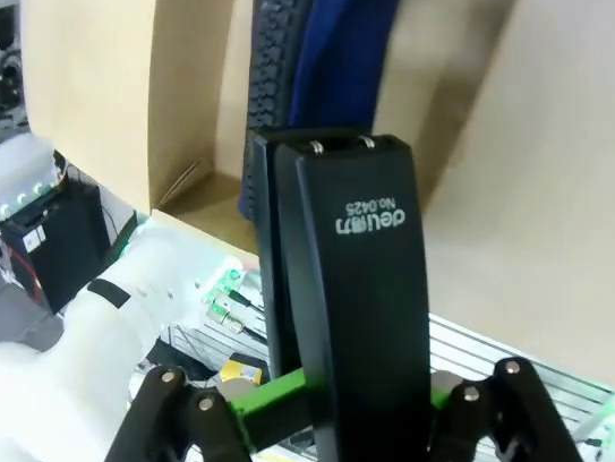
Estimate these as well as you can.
Input: Straight-line distance, the black stapler at (350, 298) to pixel (505, 367)? In m, please. A rough figure will do. Answer in JSON.
Output: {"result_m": 0.06}
Input: How far off is the black stapler at (350, 298) from whoever took this picture? In m, please. A rough figure will do. Answer in JSON.
Output: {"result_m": 0.09}
Input: Who's farther from the camera here, pixel (230, 83) or pixel (125, 460)? Answer in JSON.
Output: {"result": "pixel (230, 83)"}
Input: Find the depth of pixel (364, 228). In m, please. A rough figure will do. Answer in JSON.
Output: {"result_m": 0.09}
Input: Tell me which of pixel (61, 126) and pixel (302, 335) is more distant from the lens. Answer in JSON.
Output: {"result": "pixel (61, 126)"}
Input: Give me the depth of pixel (505, 367). In m, please. A rough figure will do. Answer in JSON.
Output: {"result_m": 0.11}
Input: If I drew a straight line from pixel (125, 460) to pixel (302, 335), how long would it be? In m, please. A rough figure will do. Answer in JSON.
Output: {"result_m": 0.06}
